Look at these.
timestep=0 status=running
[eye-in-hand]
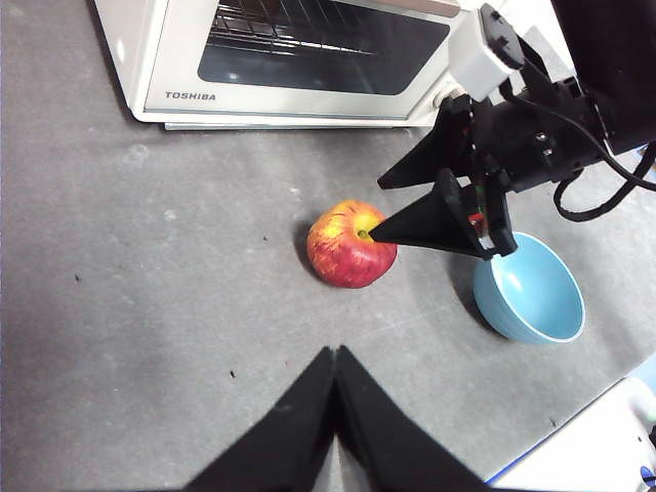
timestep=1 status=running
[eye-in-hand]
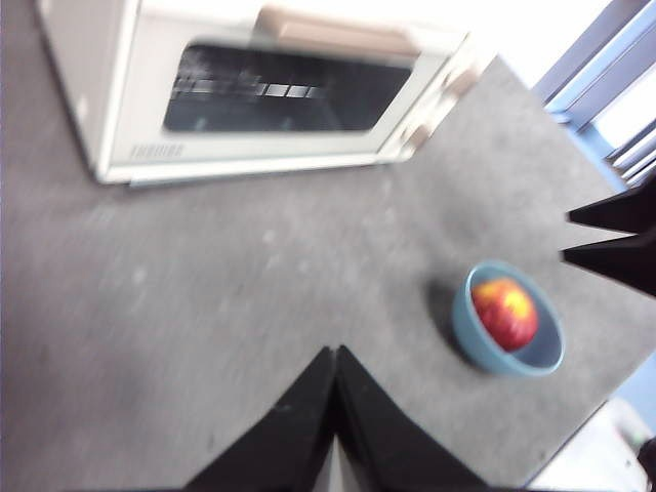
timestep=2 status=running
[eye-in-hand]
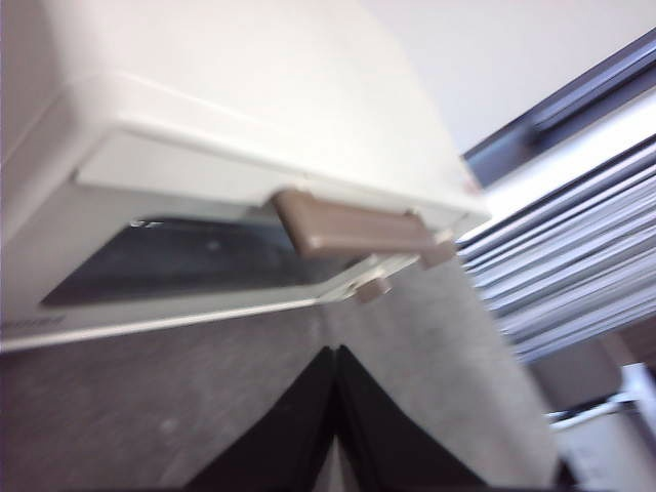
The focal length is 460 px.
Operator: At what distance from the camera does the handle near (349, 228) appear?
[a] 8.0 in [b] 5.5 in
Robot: [a] 8.0 in
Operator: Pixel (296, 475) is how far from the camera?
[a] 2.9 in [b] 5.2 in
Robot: [a] 2.9 in
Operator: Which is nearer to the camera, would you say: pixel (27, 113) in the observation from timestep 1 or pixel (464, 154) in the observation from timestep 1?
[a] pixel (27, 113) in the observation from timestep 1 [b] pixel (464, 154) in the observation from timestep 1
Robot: [a] pixel (27, 113) in the observation from timestep 1
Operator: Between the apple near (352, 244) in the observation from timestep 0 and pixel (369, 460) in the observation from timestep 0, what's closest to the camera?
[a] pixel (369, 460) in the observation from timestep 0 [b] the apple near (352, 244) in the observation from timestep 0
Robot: [a] pixel (369, 460) in the observation from timestep 0
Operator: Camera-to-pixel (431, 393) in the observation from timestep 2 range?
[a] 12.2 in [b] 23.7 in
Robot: [b] 23.7 in
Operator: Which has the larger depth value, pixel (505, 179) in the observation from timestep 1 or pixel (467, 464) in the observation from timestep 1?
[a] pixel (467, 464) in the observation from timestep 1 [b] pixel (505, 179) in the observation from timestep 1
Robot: [b] pixel (505, 179) in the observation from timestep 1
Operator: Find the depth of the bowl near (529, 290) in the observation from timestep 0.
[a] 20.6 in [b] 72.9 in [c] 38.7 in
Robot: [a] 20.6 in
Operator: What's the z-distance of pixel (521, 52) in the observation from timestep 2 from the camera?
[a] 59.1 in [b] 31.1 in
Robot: [b] 31.1 in
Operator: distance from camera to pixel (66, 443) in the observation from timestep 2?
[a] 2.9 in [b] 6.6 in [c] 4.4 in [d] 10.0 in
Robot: [d] 10.0 in
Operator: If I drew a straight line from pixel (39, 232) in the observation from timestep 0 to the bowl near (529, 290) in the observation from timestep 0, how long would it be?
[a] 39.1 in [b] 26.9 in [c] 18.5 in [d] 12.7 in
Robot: [c] 18.5 in
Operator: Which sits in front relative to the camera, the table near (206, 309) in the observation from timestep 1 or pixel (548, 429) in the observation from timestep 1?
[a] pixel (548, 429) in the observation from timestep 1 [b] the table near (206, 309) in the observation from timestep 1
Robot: [b] the table near (206, 309) in the observation from timestep 1
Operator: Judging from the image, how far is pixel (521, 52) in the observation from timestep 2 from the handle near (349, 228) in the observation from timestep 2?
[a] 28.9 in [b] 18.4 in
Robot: [a] 28.9 in
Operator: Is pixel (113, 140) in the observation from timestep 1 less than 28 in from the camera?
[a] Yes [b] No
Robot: [a] Yes
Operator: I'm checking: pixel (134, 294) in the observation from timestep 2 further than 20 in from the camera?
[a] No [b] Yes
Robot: [a] No
